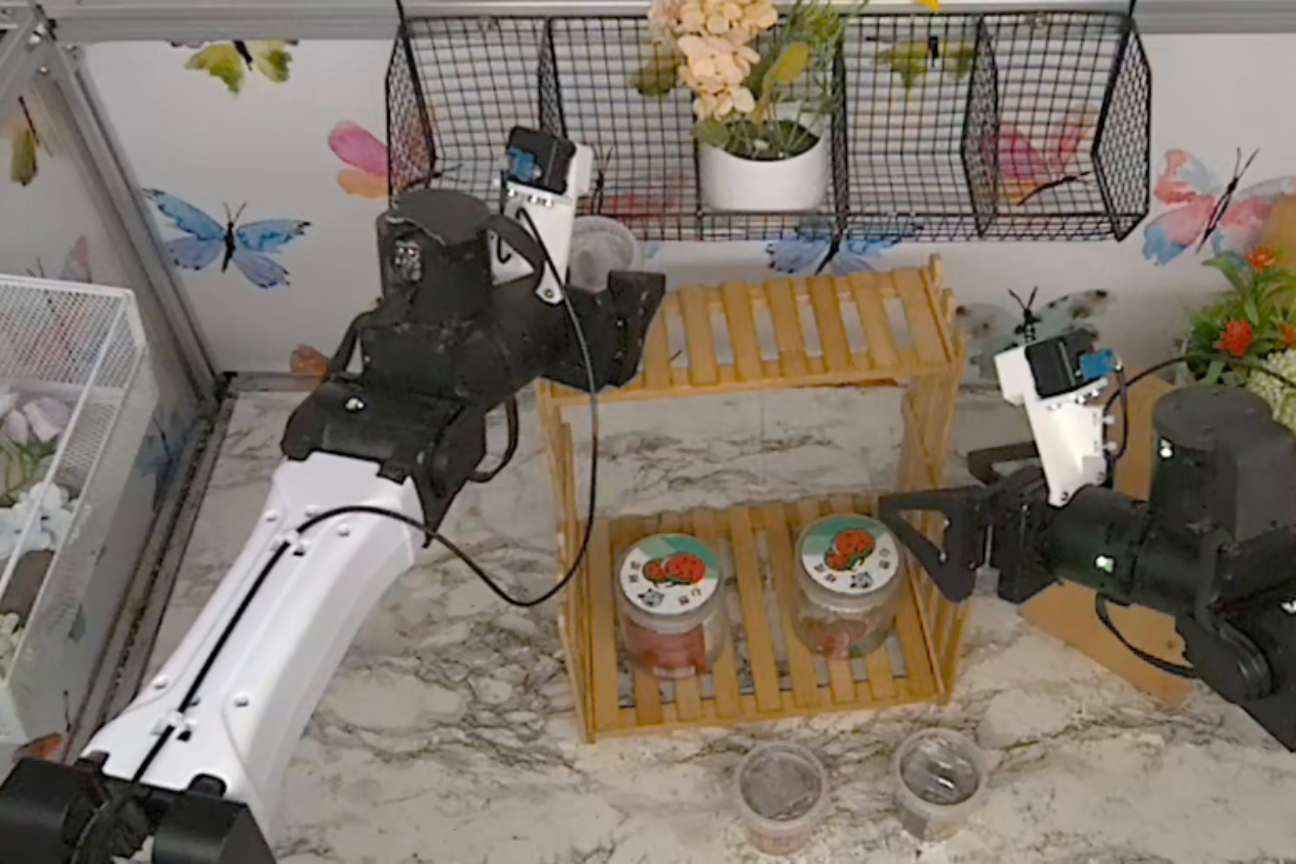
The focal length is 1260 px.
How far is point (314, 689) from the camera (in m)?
0.536
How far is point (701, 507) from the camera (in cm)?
113.8
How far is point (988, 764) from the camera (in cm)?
97.6
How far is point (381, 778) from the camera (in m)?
0.972
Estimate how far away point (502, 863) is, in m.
0.927
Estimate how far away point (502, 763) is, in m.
0.977
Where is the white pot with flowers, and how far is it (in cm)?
(749, 69), 84.4 cm
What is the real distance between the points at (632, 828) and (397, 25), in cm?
62.6
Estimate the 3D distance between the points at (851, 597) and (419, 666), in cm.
36.3
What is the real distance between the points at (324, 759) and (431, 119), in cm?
51.5
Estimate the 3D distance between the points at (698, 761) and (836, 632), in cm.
14.7
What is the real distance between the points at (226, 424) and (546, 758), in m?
0.501
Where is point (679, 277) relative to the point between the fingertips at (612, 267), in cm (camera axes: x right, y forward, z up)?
4.4, 0.0, -0.7
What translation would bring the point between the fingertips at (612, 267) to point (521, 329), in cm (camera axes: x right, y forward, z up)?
-3.9, -12.0, -5.7
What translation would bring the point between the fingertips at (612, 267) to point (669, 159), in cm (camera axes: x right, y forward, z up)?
3.1, 10.7, 10.0
